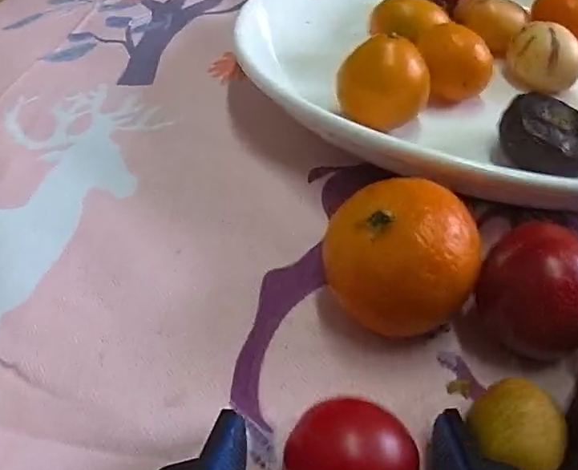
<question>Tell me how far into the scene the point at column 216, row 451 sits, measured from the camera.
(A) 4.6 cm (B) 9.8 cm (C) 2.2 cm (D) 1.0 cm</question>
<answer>B</answer>
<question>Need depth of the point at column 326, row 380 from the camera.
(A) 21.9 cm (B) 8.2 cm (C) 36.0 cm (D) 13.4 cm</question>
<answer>D</answer>
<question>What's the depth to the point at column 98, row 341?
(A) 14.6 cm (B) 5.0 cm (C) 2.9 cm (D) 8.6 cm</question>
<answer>A</answer>
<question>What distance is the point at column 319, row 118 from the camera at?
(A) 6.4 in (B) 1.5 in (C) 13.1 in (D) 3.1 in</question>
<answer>A</answer>
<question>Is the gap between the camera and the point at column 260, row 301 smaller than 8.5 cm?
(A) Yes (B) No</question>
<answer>B</answer>
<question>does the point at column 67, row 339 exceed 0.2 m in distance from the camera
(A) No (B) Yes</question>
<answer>A</answer>
